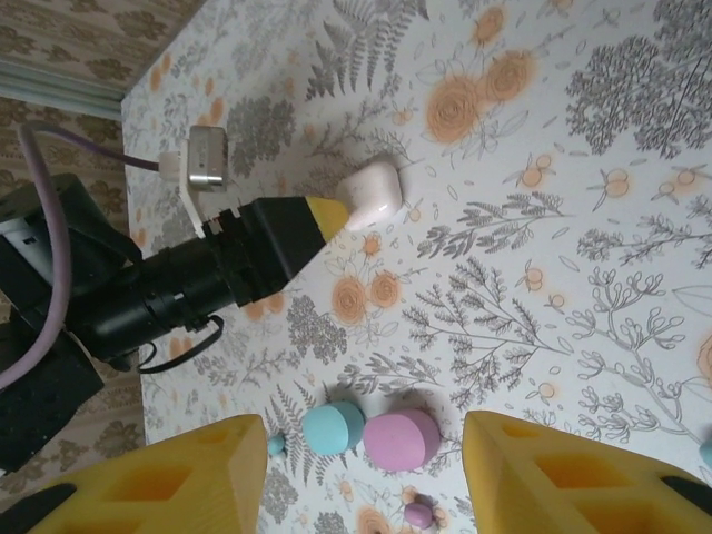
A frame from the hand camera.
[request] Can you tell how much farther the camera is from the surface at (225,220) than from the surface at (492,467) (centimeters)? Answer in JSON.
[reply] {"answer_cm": 22.0}
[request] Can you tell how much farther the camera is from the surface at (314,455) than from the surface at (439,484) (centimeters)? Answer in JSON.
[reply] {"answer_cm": 9.6}
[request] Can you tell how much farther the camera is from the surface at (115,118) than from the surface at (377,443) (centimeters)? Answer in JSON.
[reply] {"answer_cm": 48.3}
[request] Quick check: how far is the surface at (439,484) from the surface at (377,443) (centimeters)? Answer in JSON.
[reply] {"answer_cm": 5.3}
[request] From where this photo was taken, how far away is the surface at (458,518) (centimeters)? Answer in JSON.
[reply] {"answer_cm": 30.4}
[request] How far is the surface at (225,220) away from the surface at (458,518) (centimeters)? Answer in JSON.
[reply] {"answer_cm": 26.4}
